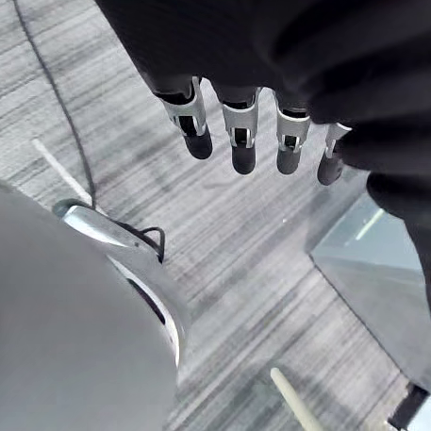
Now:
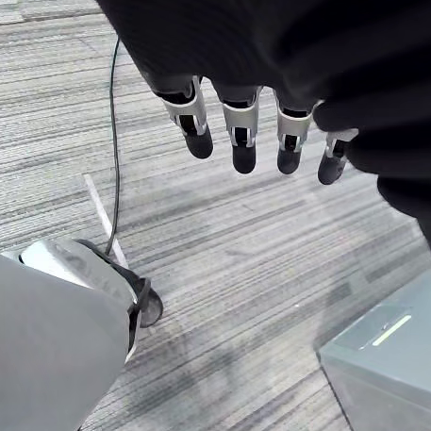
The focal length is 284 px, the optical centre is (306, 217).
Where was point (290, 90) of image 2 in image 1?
on the gripper
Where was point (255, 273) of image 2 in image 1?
[238, 202]
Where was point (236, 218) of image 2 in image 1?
hidden
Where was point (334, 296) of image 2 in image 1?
[315, 204]
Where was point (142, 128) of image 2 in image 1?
[72, 70]
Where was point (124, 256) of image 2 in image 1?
[106, 213]
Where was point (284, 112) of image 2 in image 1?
on the gripper
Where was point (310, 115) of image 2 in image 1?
on the gripper
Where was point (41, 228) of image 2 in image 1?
hidden
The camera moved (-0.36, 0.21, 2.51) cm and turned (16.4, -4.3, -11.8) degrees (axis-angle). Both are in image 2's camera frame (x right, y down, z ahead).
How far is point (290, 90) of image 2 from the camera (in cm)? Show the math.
In image 1: it moves with the camera, so can't triangulate
Estimated depth ≈ 7.4 cm
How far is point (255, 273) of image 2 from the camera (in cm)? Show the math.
In image 1: (238, 202)
Lens distortion: small
Corrected for the turn = (238, 202) rotated by (-16.4, 4.3, 11.8) degrees = (255, 272)
Disparity in y = 272 - 273 = -1 px, too small to triangulate
Estimated depth ≈ 55.3 cm
